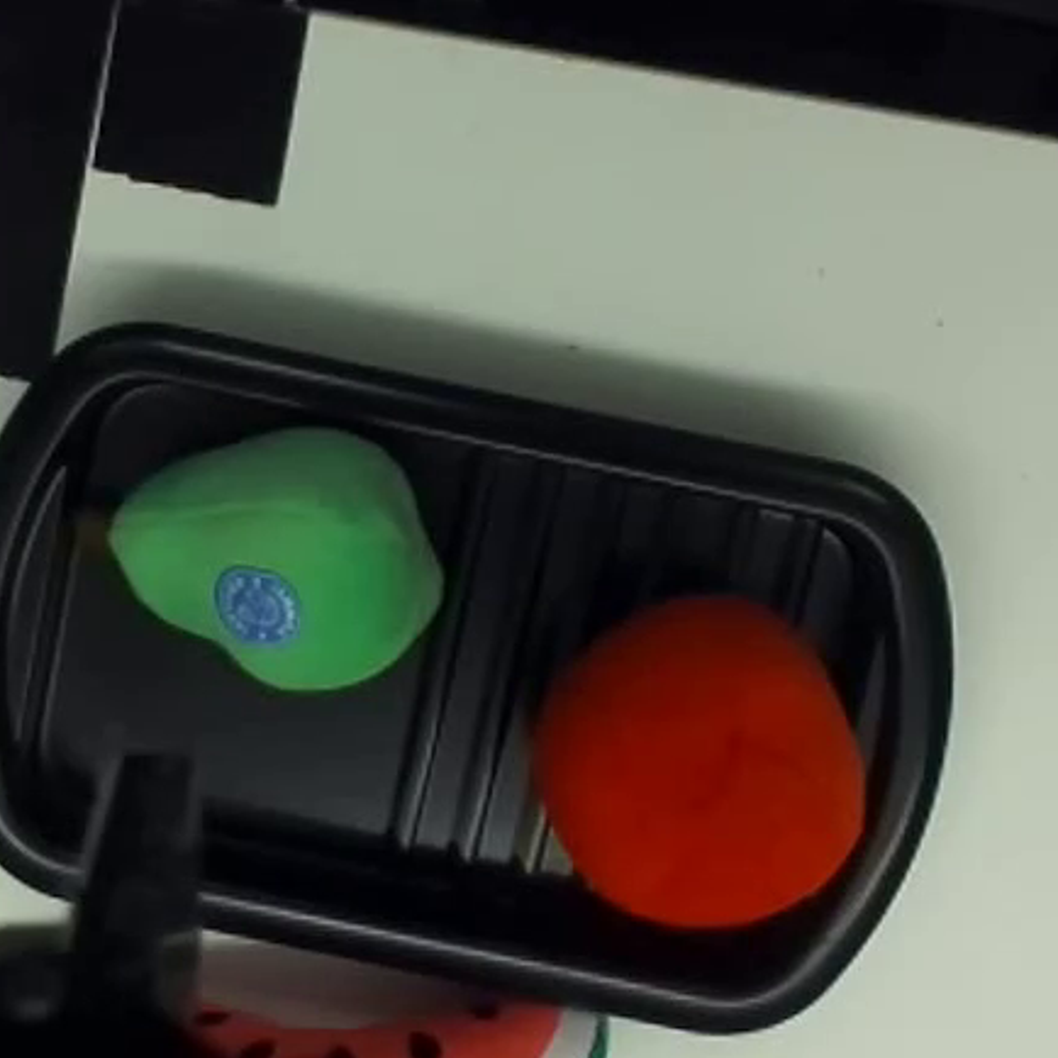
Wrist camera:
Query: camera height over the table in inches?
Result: The camera is at 18.9 in.
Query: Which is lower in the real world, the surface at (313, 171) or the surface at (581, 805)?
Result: The surface at (313, 171) is lower.
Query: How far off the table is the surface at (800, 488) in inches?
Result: It's 1.0 in up.
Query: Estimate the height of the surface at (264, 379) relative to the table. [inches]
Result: Its height is 1.0 in.
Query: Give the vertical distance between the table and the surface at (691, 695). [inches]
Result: It's 2.6 in up.
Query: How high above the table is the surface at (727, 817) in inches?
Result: It's 2.9 in up.
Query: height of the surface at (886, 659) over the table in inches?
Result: Its height is 0.9 in.
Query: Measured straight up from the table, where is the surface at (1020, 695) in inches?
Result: Its height is 0.0 in.
